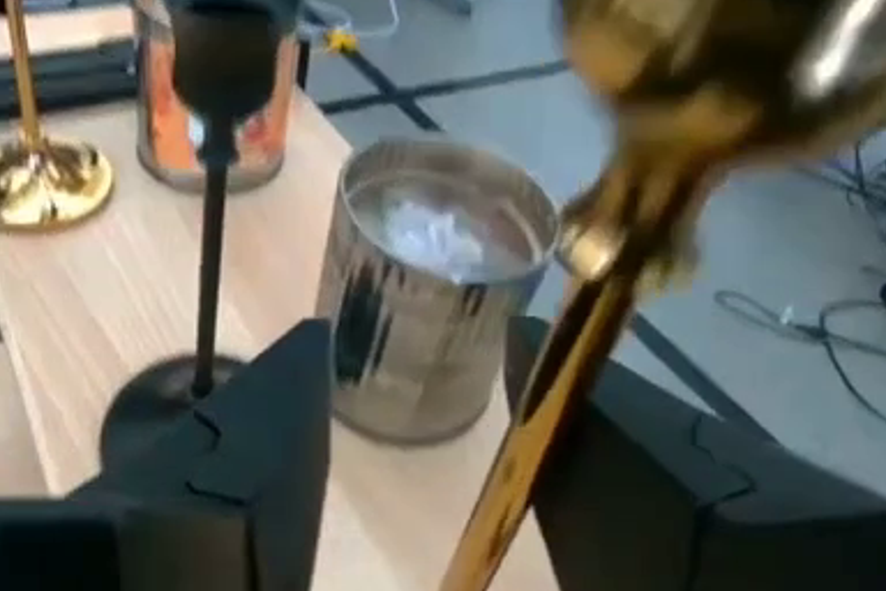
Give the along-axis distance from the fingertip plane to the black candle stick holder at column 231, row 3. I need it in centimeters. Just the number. 7
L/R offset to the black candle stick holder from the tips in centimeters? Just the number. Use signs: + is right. -4
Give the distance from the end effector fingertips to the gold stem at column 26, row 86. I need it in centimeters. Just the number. 26
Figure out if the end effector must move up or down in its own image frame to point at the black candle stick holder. up
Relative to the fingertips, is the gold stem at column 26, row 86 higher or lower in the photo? higher
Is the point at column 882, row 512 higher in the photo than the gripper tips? no
